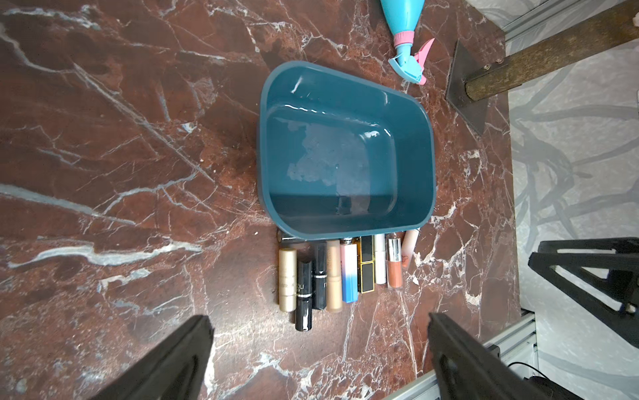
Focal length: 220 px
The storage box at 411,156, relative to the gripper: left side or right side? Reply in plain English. The side of the gripper that the storage box is on is the right.
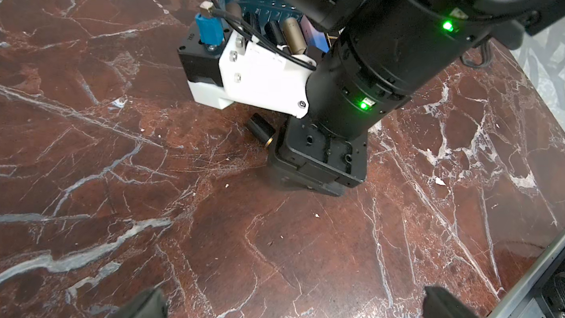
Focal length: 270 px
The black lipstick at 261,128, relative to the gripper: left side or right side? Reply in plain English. The side of the gripper that the black lipstick at 261,128 is on is the left.
